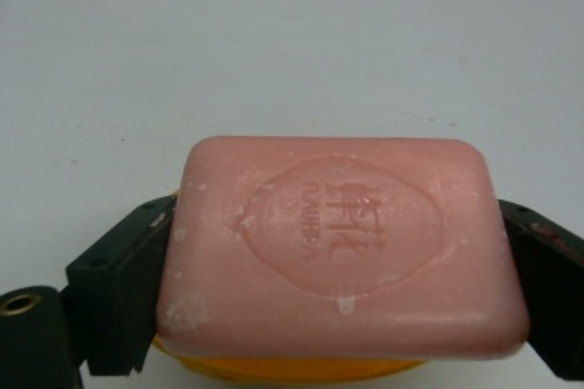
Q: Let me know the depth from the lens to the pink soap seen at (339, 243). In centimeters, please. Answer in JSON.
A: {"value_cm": 6.6}
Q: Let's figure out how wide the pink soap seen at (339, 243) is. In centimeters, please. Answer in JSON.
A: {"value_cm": 4.4}
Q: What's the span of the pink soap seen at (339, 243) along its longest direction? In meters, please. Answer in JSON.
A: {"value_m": 0.066}
